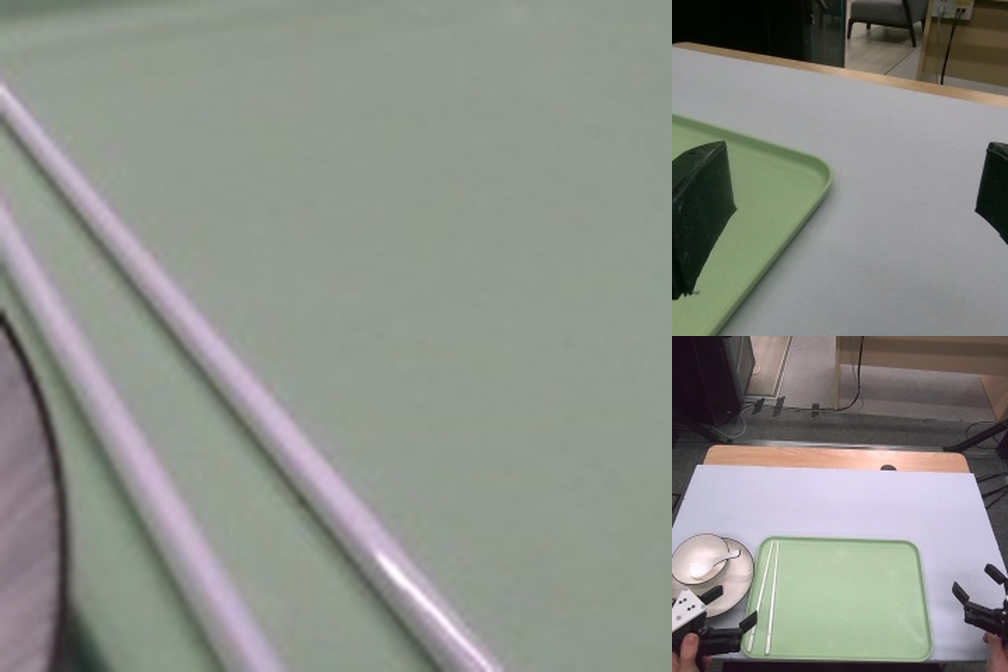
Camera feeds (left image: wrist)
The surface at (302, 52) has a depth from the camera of 284 mm.
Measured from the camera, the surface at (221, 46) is 277 mm away.
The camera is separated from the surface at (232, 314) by 219 mm.
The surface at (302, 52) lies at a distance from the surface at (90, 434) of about 129 mm.
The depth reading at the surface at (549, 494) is 207 mm.
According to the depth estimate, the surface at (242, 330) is 216 mm from the camera.
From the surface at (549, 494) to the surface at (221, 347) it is 62 mm.
